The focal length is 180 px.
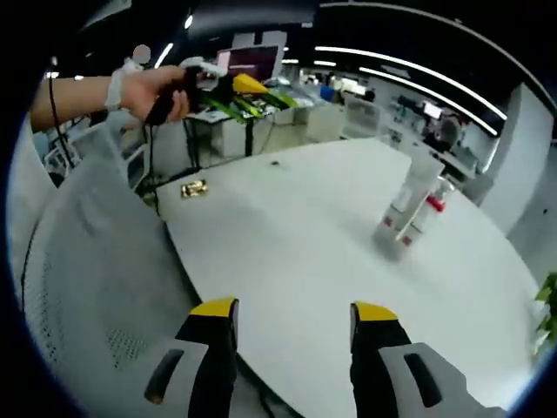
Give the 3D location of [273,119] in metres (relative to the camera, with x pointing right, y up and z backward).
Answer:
(-0.316, 1.893, -3.180)

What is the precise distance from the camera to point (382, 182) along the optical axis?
1.767ft

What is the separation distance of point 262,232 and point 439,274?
38.4 centimetres

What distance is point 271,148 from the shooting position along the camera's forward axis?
2.373 metres

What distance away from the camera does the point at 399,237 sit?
10.62 inches

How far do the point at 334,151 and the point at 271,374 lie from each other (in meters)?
0.699

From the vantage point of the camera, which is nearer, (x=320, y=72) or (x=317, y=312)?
(x=317, y=312)

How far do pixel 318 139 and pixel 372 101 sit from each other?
9.397 ft

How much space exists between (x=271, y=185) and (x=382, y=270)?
0.297 metres

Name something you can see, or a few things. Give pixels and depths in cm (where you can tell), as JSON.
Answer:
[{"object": "small gold packet", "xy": [193, 188], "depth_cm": 37.4}, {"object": "grey mesh chair", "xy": [88, 286]}, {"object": "round white table", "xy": [286, 244], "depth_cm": 30.1}]

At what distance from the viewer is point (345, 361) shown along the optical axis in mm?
169

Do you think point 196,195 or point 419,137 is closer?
point 196,195

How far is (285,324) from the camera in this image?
7.97 inches

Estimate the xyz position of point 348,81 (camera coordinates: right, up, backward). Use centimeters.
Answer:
(153.7, 359.9, -368.9)

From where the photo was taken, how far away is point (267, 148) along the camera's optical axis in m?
2.349

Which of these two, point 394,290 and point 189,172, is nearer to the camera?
point 394,290

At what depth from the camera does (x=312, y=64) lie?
367.2 cm

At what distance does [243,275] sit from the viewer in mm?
246
